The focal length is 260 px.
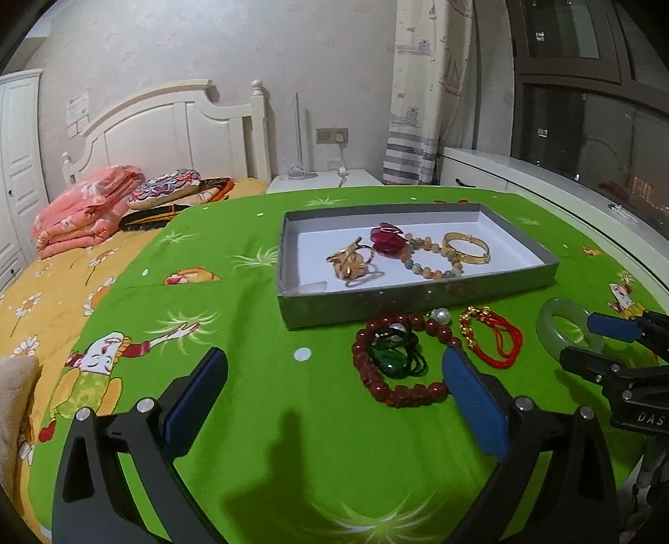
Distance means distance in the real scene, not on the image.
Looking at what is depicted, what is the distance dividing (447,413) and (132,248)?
1007 mm

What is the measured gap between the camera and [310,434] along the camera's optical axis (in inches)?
5.06

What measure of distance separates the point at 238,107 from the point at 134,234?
82.7cm

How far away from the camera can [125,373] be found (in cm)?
15.2

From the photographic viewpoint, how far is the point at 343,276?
244 mm

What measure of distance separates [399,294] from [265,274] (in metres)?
0.140

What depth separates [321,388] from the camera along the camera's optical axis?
15.6cm

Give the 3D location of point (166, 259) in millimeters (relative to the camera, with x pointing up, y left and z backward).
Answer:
(17, 227, -301)

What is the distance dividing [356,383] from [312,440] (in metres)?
0.048

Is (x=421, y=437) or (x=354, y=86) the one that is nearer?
(x=421, y=437)

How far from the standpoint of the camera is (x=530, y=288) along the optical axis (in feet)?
0.727

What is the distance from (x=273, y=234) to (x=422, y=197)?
0.295 meters

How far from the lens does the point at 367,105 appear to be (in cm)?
124.0

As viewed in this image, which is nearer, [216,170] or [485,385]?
[485,385]

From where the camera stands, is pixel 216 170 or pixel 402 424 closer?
pixel 402 424

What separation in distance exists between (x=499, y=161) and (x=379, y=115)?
32.63 inches

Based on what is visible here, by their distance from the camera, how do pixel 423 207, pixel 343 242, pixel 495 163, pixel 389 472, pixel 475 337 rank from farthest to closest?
pixel 495 163 > pixel 423 207 > pixel 343 242 > pixel 475 337 > pixel 389 472

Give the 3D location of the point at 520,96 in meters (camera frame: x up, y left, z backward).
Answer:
(0.798, -0.836, -0.752)

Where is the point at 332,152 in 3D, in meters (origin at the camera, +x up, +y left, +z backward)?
(0.672, 0.012, -1.371)

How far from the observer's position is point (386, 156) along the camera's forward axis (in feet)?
3.839

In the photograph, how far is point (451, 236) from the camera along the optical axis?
30.8 cm

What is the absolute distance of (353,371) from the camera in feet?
0.546

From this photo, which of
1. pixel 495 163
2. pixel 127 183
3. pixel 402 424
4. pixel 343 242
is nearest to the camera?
pixel 402 424
